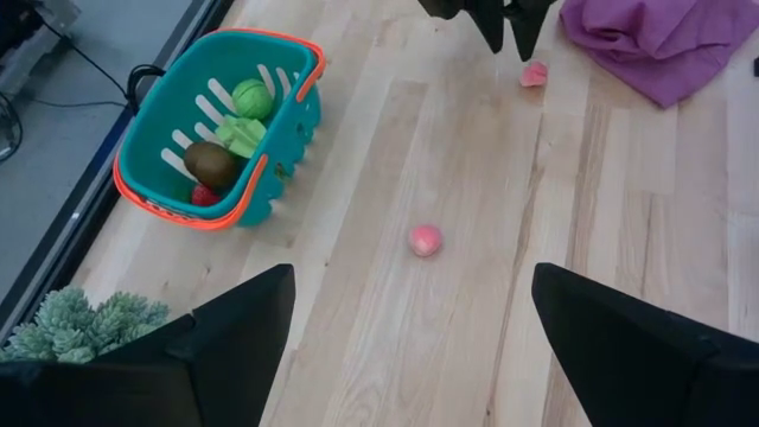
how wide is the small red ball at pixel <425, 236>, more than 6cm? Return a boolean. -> False
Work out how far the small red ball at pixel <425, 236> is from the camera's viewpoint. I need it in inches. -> 15.2in
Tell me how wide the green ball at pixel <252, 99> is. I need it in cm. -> 4.4cm
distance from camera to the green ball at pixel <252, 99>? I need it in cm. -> 46.9cm
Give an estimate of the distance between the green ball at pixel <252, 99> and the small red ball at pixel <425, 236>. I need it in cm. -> 27.4cm
